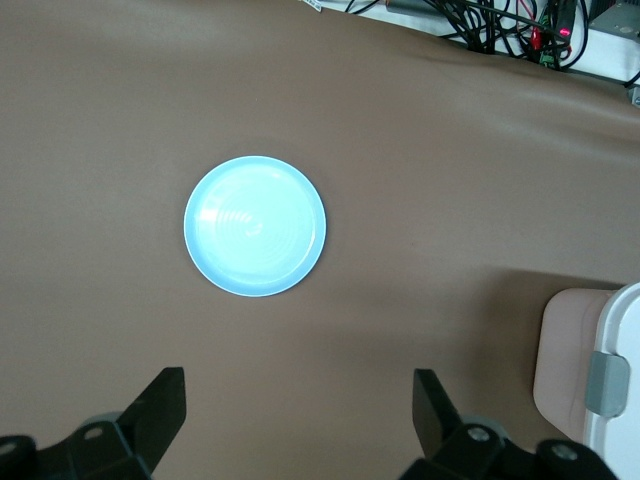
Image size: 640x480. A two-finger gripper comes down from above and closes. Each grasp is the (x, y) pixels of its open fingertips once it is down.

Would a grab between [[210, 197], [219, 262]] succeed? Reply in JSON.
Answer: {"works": false, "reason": "too_narrow"}

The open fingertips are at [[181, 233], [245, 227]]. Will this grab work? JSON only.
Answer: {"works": true}

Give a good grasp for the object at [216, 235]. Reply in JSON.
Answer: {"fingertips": [[262, 219], [301, 166]]}

